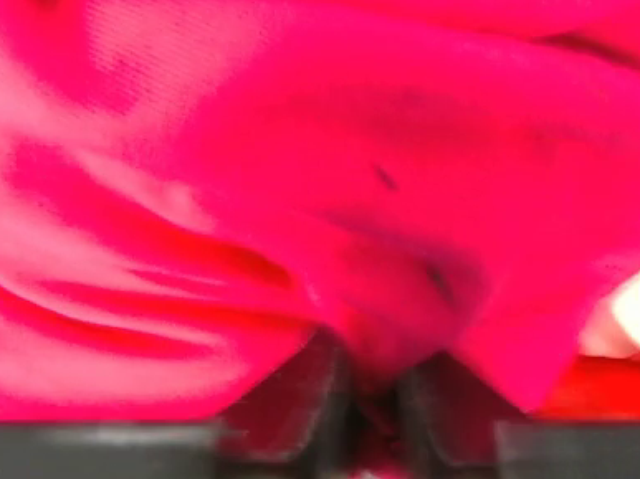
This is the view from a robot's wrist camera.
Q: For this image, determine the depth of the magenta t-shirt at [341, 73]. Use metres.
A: Approximately 0.098 m.
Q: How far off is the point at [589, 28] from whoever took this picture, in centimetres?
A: Approximately 10.0 cm.
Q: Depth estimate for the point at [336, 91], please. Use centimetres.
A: I'd estimate 10.0 cm.
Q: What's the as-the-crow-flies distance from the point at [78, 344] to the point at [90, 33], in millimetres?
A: Best guess: 77 mm.
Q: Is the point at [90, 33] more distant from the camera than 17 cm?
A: No
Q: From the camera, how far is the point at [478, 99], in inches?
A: About 4.0 in from the camera.
